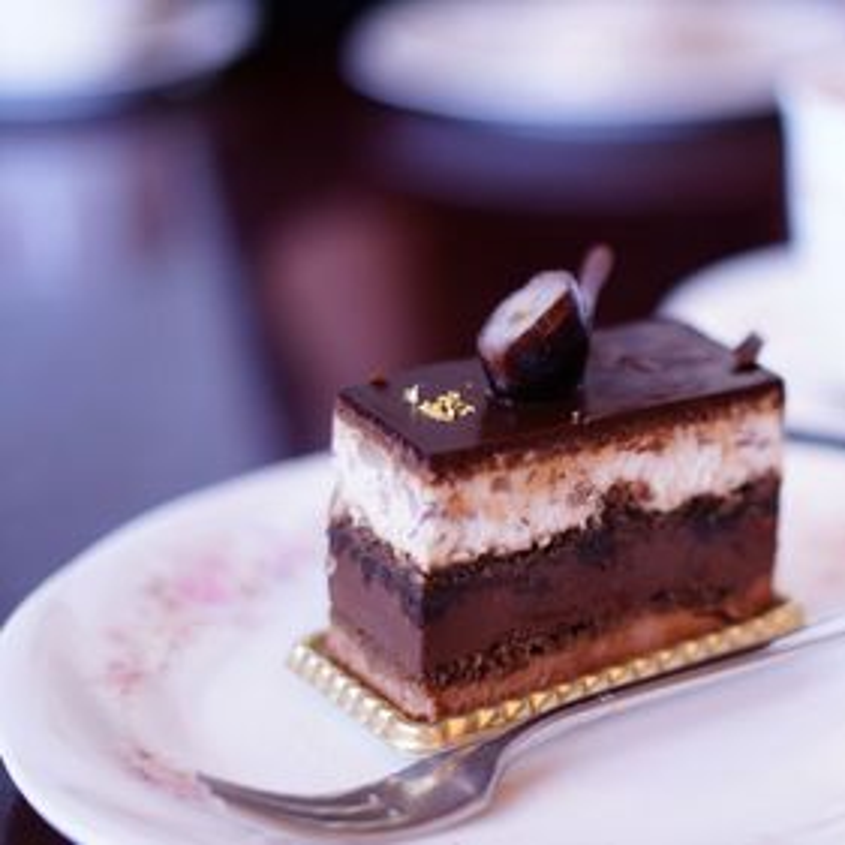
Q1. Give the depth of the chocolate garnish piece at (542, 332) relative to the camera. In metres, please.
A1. 0.521 m

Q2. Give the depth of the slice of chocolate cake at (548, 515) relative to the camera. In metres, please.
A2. 0.531 m

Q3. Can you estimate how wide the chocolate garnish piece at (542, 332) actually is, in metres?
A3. 0.017 m

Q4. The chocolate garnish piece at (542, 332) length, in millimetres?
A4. 30 mm

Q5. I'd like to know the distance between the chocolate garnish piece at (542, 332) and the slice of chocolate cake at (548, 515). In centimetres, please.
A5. 3.3 cm

